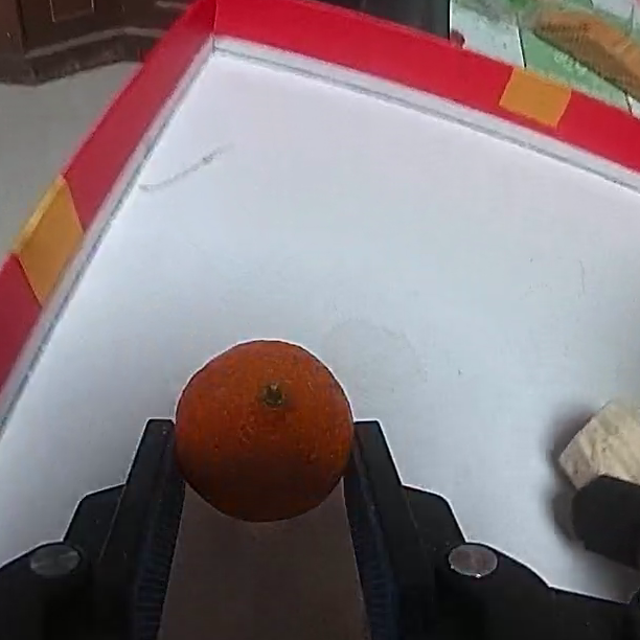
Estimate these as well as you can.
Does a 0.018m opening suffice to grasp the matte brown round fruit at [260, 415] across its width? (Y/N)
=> N.
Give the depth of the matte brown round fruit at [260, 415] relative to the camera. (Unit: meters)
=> 0.103
